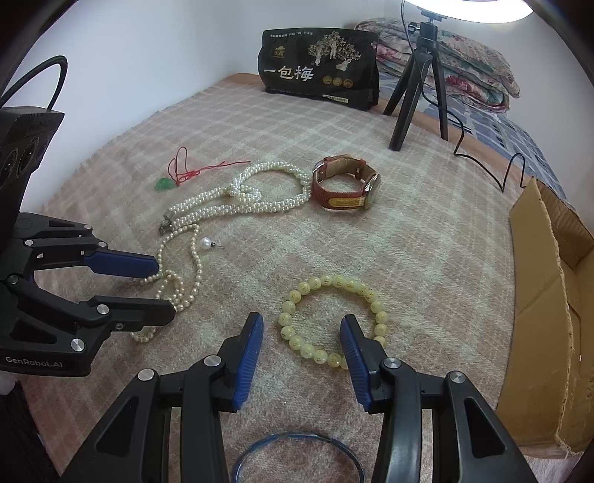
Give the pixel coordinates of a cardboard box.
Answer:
[538,297]

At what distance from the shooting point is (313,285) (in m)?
0.137

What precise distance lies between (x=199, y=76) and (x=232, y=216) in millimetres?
511

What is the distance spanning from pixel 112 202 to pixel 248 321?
0.235 meters

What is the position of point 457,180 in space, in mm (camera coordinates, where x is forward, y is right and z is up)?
(211, 187, 91)

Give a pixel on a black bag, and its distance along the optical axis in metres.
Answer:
(319,74), 0.302 metres

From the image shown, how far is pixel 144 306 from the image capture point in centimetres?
10.5

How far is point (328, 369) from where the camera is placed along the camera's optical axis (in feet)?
0.368

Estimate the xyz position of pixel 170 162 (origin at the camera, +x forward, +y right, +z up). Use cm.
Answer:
(22.9, -15.6, 11.6)

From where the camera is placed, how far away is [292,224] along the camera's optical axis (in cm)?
16.9

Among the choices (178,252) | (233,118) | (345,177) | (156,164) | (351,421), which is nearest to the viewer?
(351,421)

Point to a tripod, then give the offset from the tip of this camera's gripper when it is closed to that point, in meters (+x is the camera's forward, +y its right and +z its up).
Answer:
(415, 81), offset (0.066, 0.147, 0.259)

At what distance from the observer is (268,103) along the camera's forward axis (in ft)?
1.090

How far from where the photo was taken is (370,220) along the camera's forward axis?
0.565 feet

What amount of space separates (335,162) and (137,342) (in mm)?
213

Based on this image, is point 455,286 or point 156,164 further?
point 156,164

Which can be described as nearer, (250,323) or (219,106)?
(250,323)

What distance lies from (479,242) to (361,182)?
0.414 ft

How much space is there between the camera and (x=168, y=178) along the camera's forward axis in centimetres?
21.1

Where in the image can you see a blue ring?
(297, 436)

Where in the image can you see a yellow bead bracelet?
(327, 282)

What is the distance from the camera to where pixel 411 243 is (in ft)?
0.521
